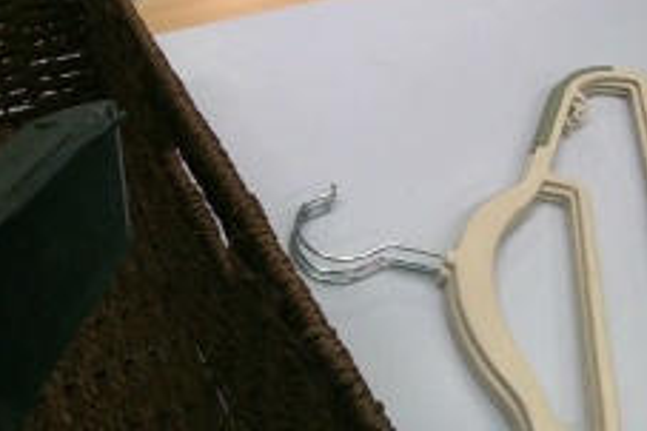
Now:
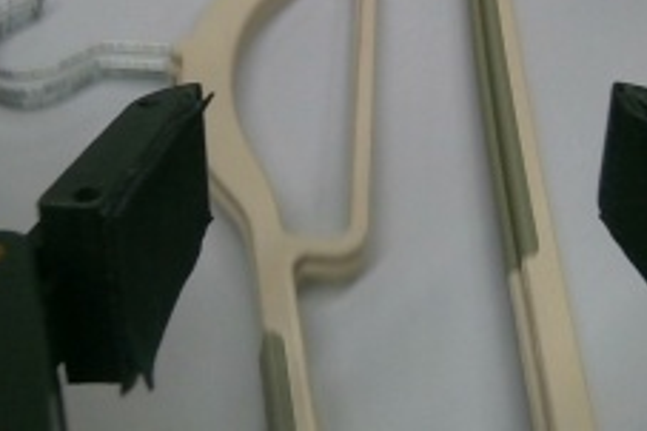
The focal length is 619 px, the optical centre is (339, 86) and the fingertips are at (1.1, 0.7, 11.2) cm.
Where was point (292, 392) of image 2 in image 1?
out of view
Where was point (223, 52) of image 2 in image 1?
[485, 265]
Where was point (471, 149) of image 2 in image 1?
out of view
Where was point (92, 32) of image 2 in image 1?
[373, 230]
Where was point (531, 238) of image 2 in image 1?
out of view
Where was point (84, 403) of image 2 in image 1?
out of view
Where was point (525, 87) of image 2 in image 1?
out of view
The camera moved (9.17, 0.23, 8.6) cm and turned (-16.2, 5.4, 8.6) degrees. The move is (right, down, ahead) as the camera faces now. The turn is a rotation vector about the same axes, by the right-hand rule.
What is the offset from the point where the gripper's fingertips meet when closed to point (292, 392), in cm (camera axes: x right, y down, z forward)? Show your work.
In image 1: out of view, so can't triangulate
Depth by eye ~ 17.0 cm
Right of the camera = (x - centre x) * depth / focal length = (292 - 339) * 17.0 / 619 = -1.3 cm
Down from the camera = (y - centre y) * depth / focal length = (392 - 86) * 17.0 / 619 = 8.4 cm
Offset = (right, down, depth) - fingertips = (-1.3, 8.4, 17.0) - (1.1, 0.7, 11.2) = (-2.4, 7.7, 5.8) cm
If I closed now, would that point be between the fingertips? no
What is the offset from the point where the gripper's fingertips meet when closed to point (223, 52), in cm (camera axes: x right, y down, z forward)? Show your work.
In image 1: (485, 265)
Lens distortion: small
Corrected for the turn = (485, 265) rotated by (16.2, -5.4, -8.6) degrees = (431, 66)
Parallax in x = 431 - 223 = 208 px
Pixels from centre = 431 - 339 = 92 px
Depth = (focal length * move right - pixels from centre * move ahead) / parallax = (619 * 9.17 - 92 * 8.6) / 208 = (5676.23 - 791.2) / 208 = 4885.03 / 208 = 23.5 cm
Right of the camera = (x - centre x) * depth / focal length = (223 - 339) * 23.5 / 619 = -4.4 cm
Down from the camera = (y - centre y) * depth / focal length = (52 - 86) * 23.5 / 619 = -1.3 cm
Offset = (right, down, depth) - fingertips = (-4.4, -1.3, 23.5) - (1.1, 0.7, 11.2) = (-5.5, -2.0, 12.3) cm
If I closed now, would that point be between the fingertips? no
